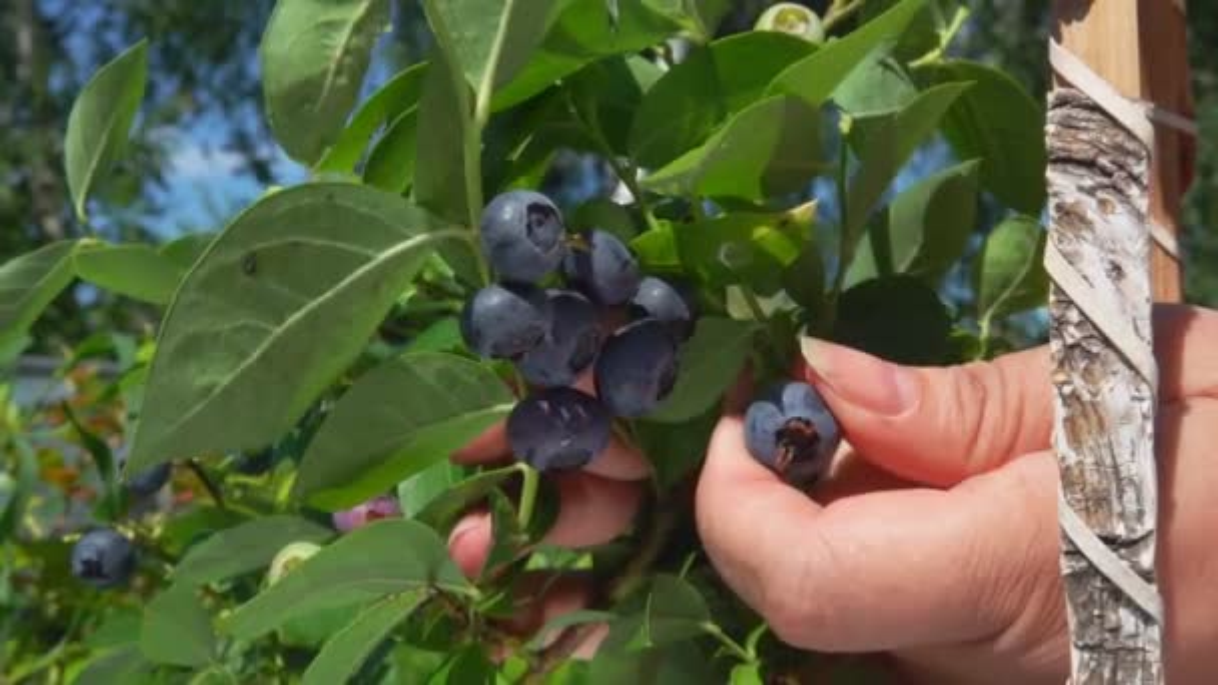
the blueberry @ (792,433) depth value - 403 millimeters
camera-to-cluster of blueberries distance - 379 millimeters
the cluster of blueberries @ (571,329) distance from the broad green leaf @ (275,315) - 47 millimeters
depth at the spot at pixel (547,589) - 470 millimeters
